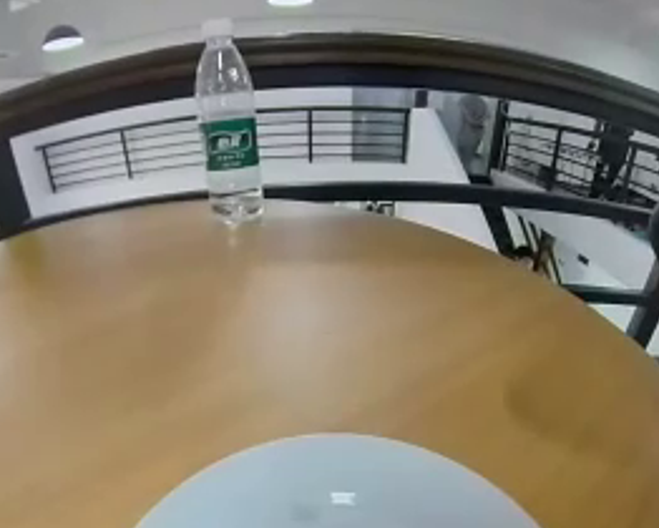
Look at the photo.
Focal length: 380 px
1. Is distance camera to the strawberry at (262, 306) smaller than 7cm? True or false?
I don't see any strawberry in this image.
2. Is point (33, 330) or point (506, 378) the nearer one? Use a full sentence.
Comparing how far point (33, 330) and point (506, 378) are from the camera, the nearer is point (506, 378).
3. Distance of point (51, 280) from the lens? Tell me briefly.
The camera's distance to point (51, 280) comes out to 33.8cm.
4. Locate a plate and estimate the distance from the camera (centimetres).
(431, 509), 10.7cm
